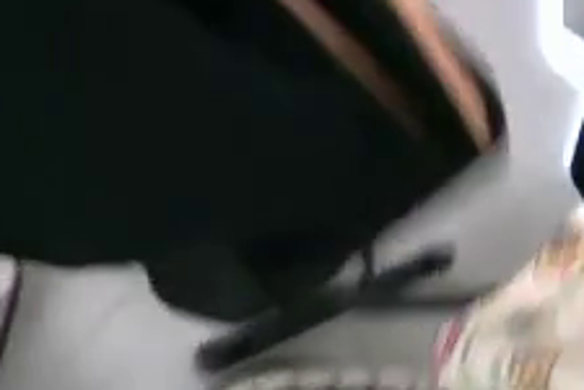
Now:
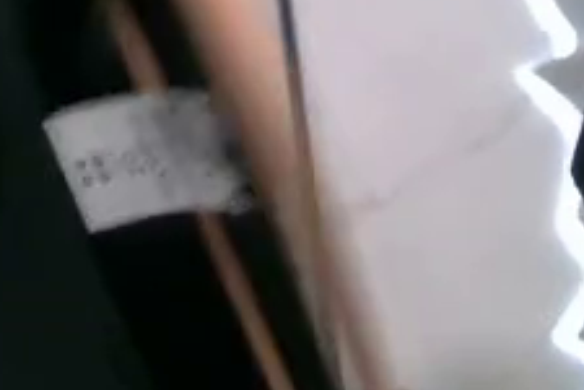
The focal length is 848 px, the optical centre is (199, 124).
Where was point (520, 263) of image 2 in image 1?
[516, 94]
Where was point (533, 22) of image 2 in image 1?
out of view
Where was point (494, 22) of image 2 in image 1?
out of view
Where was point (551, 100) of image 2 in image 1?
out of view
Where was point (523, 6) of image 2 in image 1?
out of view
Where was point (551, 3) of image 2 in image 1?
out of view
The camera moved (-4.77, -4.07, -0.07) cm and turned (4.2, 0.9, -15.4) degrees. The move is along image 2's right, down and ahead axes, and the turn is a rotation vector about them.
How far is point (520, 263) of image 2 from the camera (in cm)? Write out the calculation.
Match in image 1: (516, 94)
Lens distortion: small
Corrected for the turn = (516, 94) rotated by (-4.2, -0.9, 15.4) degrees = (491, 239)
Parallax in x = 491 - 520 = -29 px
Pixels from centre = 491 - 199 = 292 px
Depth = (focal length · move right - pixels from centre · move ahead) / parallax = (848 · (-4.77) - 292 · (-0.07)) / (-29) = (-4044.96 - (-20.44)) / (-29) = -4024.52 / (-29) = 138.8 cm
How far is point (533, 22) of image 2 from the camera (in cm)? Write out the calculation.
Match in image 1: out of view, so can't triangulate
Depth ≈ 146.0 cm
